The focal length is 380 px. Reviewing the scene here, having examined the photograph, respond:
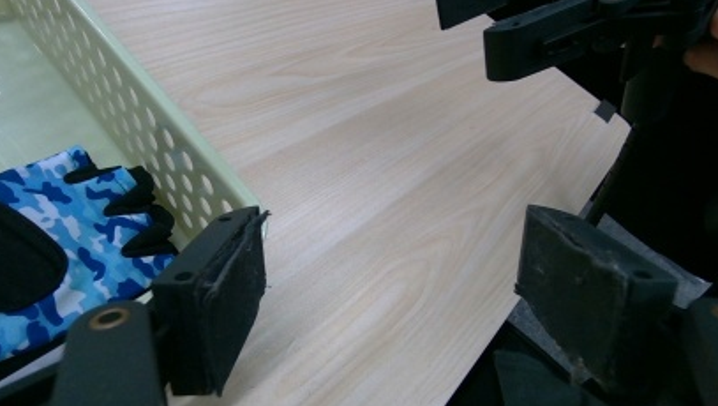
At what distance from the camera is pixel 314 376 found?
7.76 inches

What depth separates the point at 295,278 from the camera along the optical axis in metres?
0.225

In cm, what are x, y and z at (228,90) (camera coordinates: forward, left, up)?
(29.3, 10.0, 8.6)

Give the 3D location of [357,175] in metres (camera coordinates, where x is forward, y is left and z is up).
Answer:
(0.285, 0.001, 0.020)

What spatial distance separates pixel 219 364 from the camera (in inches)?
2.61

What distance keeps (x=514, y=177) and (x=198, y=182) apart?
0.883 feet

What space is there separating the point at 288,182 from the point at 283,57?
13.7 centimetres

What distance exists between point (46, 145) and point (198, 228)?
0.115 metres

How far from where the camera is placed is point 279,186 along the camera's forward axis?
0.846 ft

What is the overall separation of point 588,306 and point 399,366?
0.526 feet

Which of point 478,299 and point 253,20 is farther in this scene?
point 253,20

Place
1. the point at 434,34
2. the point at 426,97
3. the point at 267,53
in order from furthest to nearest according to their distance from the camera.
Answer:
the point at 434,34, the point at 426,97, the point at 267,53

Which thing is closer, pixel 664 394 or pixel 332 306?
pixel 664 394

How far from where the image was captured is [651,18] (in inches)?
5.56

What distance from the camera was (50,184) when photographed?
18.6cm

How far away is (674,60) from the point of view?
203 millimetres

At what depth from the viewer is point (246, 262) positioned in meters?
0.078

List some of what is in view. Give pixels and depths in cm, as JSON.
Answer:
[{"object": "glove", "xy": [69, 209], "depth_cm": 18.4}, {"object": "basket wall", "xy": [156, 140], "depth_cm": 18.0}]
